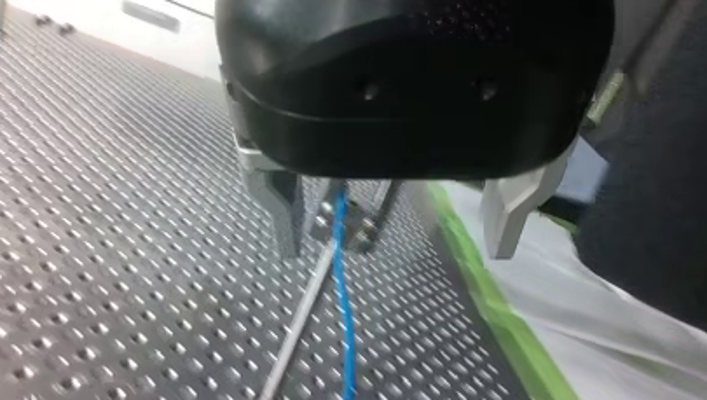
[request] From where this photo was taken, how far away is the thin upright post at (297, 331)? No need to be exact.
[reply] Looks like 248 millimeters.
[request] farther from camera: the small clip at (356, 224) or the point at (500, 275)?
[reply] Looks like the point at (500, 275).
[request] Compute the depth of the point at (582, 184) in camera coordinates. No need to be exact.
[reply] 1049 millimeters from the camera.
[request] Give me the difference in range between the point at (603, 149) and the point at (137, 67), the first being farther. No need to be exact.
[reply] By about 530 millimeters.
[request] Guess how far the point at (164, 364) is from the lens. No need to be exact.
[reply] It's 269 millimeters away.
[request] Which is the more distant of the point at (156, 123) and the point at (86, 360)?
[reply] The point at (156, 123) lies farther out.
